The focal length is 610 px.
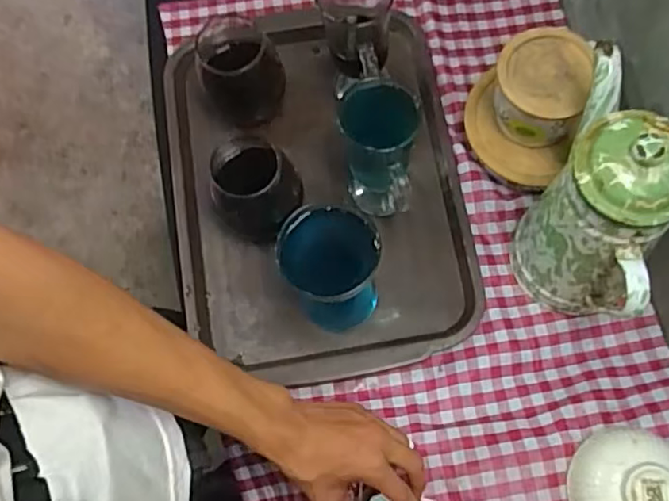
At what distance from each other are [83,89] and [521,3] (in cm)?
117.1

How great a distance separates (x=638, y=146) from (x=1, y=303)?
419mm

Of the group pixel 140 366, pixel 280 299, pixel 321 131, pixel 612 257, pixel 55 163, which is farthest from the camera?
pixel 55 163

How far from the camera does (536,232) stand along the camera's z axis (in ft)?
1.830

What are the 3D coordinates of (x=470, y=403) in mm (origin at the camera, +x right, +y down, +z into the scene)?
(136, 153, 579)

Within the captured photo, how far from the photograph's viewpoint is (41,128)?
1.551m

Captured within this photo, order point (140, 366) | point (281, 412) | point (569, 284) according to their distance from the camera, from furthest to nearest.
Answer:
point (569, 284)
point (281, 412)
point (140, 366)

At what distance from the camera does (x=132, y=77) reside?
5.167 ft

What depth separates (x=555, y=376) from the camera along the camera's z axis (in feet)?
1.919

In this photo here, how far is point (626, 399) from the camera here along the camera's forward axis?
1.806 ft

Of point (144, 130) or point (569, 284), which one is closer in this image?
point (569, 284)

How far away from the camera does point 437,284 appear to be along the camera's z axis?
2.054 ft

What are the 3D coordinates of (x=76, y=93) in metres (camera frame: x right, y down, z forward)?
(-0.615, -0.370, 1.565)

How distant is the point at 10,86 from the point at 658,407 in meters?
1.579

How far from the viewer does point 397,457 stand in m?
0.451

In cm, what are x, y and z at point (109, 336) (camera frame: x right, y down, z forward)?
(-12.7, 5.0, 35.3)

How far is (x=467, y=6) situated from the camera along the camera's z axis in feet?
2.466

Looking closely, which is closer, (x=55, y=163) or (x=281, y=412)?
(x=281, y=412)

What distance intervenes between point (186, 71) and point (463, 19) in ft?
1.088

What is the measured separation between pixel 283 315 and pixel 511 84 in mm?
322

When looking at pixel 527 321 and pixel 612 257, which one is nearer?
pixel 612 257

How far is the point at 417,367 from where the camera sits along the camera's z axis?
605 millimetres

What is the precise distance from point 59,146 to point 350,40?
113.3 centimetres
